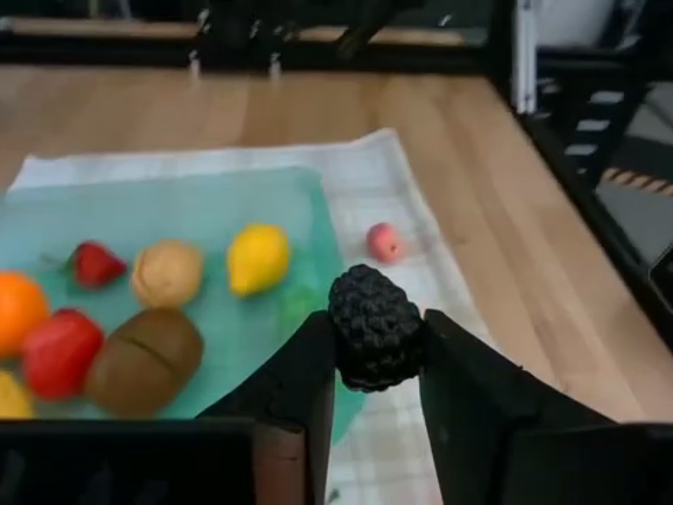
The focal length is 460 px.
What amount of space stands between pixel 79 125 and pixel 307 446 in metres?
0.547

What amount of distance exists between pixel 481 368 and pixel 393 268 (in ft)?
0.925

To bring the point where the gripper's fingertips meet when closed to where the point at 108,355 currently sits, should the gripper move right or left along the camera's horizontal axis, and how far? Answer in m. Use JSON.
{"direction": "left", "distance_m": 0.129}

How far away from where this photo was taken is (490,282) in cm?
35.6

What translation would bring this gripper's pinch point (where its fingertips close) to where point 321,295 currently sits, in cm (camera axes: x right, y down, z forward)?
(-2.0, 0.8, 19.5)

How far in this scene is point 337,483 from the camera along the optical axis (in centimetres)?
23.8

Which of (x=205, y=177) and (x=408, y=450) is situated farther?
(x=205, y=177)

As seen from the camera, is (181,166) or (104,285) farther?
(181,166)

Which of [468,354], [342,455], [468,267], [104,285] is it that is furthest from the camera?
[468,267]

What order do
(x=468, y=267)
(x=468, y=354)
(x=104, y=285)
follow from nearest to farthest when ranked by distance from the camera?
(x=468, y=354) → (x=104, y=285) → (x=468, y=267)

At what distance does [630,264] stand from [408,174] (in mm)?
204

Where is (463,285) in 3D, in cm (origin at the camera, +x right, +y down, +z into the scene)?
(9.4, 2.4, 33.6)

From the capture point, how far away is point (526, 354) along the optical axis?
12.10 inches

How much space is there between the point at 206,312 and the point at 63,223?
0.120m

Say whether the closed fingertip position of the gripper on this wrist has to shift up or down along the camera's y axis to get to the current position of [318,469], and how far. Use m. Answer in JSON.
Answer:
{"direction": "down", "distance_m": 0.019}

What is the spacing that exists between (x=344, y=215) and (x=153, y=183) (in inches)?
6.28

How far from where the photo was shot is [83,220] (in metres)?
0.323

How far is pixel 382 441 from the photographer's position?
0.836 ft

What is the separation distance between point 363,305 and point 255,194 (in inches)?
9.84

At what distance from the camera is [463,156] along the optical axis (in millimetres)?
496

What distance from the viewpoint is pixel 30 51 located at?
2.018 ft

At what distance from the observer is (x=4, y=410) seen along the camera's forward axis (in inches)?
8.56

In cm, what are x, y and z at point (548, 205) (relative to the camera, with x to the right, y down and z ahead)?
(20.4, -4.5, 43.5)

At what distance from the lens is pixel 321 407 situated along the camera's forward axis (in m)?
0.079

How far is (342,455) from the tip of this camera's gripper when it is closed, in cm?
16.7

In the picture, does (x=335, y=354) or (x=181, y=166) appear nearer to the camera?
(x=335, y=354)

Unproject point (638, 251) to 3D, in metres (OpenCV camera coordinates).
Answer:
(0.258, -0.001, 0.384)
